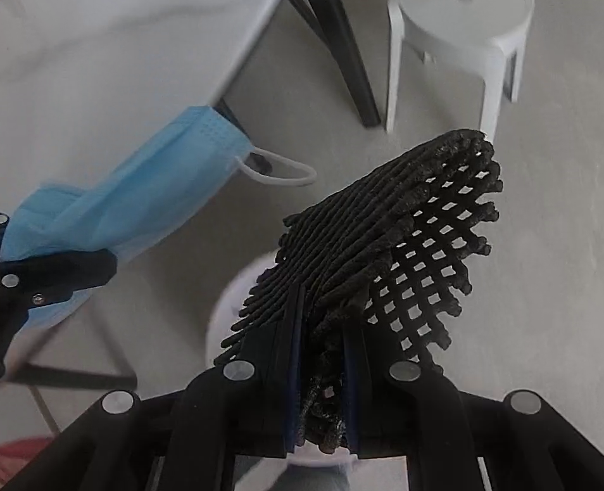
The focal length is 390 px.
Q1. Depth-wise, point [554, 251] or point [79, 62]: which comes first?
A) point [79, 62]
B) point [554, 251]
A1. A)

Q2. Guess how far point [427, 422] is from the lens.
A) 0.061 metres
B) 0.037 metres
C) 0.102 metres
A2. A)

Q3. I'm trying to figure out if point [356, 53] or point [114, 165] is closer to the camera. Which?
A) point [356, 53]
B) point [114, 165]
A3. B)

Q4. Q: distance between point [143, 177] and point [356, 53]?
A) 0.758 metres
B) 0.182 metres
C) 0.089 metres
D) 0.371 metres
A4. A)

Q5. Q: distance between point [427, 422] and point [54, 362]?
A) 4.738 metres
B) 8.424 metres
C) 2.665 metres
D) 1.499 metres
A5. D)

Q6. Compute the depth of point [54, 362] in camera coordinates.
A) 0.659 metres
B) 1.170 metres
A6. B)

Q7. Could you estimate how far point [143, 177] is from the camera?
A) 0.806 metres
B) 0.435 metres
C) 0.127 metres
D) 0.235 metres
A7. C)

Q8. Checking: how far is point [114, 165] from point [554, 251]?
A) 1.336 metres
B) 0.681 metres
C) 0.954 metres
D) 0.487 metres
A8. C)

